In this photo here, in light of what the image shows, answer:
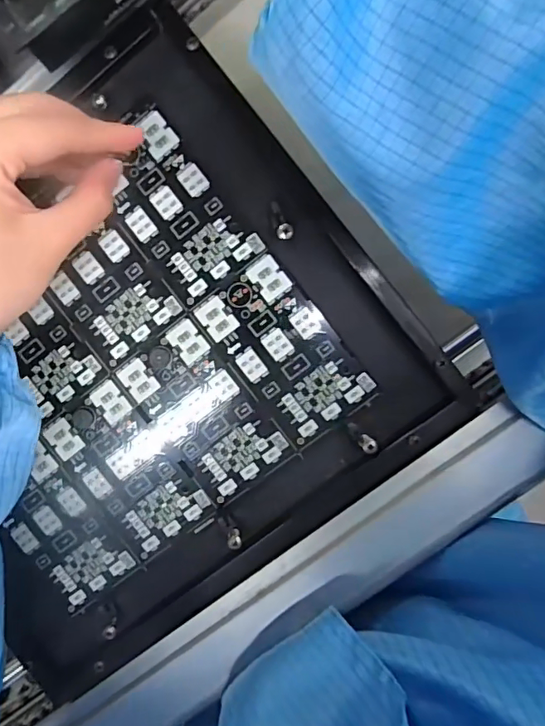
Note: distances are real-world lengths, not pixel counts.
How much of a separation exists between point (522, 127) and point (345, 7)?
7.9cm

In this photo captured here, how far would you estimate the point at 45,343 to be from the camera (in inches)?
10.56

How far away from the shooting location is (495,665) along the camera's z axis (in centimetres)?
21.5

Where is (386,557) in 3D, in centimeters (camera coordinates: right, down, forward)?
(5.9, 10.7, 29.5)

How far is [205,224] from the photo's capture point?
267mm

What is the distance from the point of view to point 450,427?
0.934 ft

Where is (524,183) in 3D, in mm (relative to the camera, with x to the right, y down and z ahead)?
(96, -72, 211)

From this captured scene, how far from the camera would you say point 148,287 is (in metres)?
0.268

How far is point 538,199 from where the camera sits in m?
0.216

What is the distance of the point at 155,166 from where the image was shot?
10.26 inches

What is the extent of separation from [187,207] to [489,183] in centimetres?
14.4

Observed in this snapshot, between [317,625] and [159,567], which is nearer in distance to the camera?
[317,625]

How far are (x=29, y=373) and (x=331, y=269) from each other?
0.181 metres

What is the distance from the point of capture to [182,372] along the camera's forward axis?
275 mm

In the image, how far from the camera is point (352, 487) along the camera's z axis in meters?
0.292

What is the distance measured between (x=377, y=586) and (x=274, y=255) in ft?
0.629

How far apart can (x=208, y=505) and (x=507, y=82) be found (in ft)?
0.777

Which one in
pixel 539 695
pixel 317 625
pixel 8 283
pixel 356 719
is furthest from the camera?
pixel 317 625

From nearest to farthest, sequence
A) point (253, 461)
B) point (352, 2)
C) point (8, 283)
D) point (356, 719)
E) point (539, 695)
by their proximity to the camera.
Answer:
1. point (352, 2)
2. point (8, 283)
3. point (539, 695)
4. point (356, 719)
5. point (253, 461)

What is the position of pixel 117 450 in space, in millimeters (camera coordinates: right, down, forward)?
(-93, 50, 280)

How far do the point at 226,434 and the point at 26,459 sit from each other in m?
0.111

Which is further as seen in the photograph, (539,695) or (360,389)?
(360,389)

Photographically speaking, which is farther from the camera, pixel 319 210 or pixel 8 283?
pixel 319 210
